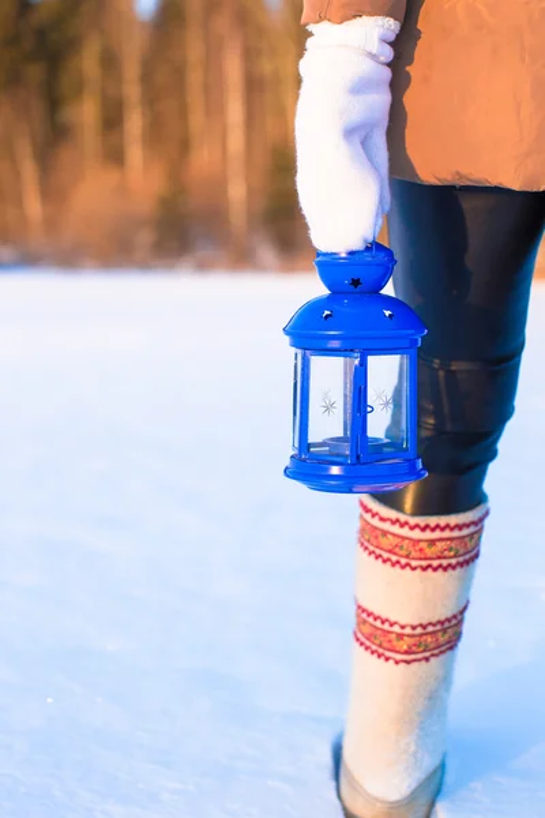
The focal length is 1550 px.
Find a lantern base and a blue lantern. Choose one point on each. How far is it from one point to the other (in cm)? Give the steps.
Lantern base: pixel (356, 475), depth ≈ 136.5 cm
Blue lantern: pixel (354, 379), depth ≈ 139.8 cm
Gap across the image ≈ 8.5 cm
Depth gap = 139.8 - 136.5 = 3.3 cm
Total distance = sqrt(gap across the image^2 + depth gap^2) = sqrt(8.5^2 + 3.3^2) = 9.1 cm
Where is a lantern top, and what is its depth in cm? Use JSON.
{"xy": [354, 323], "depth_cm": 135.5}
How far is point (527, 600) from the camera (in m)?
1.966
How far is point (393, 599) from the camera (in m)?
1.509
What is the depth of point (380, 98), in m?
1.379
